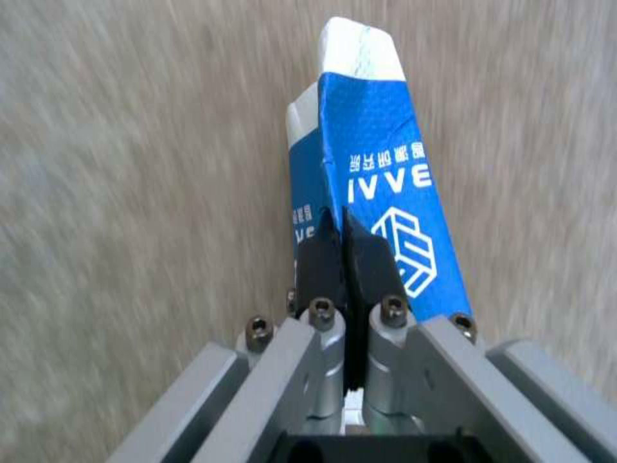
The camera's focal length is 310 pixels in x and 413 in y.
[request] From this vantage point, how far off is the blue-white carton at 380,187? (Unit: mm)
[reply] 149 millimetres
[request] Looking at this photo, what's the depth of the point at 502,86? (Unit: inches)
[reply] 6.5 inches
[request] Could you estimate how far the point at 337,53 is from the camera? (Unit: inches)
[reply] 5.8 inches
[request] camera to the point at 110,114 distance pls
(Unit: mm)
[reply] 169 millimetres
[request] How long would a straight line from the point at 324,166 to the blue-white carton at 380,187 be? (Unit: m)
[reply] 0.029 metres
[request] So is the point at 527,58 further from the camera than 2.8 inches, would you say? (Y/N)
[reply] Y
